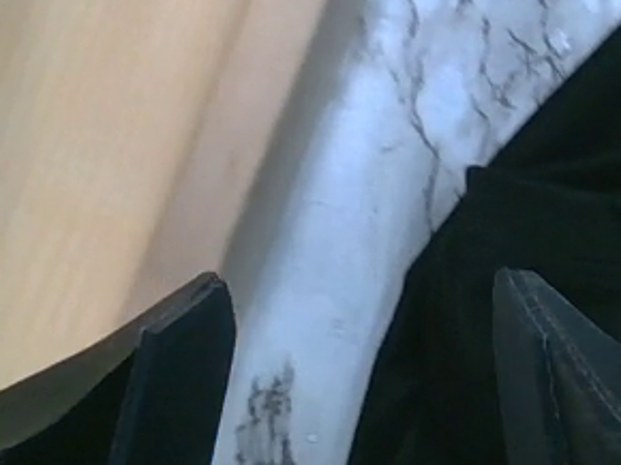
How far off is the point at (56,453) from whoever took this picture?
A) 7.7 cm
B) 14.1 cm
A) 7.7 cm
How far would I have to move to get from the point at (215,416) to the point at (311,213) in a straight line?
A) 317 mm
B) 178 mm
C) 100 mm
C) 100 mm
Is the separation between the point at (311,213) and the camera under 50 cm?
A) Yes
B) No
A) Yes
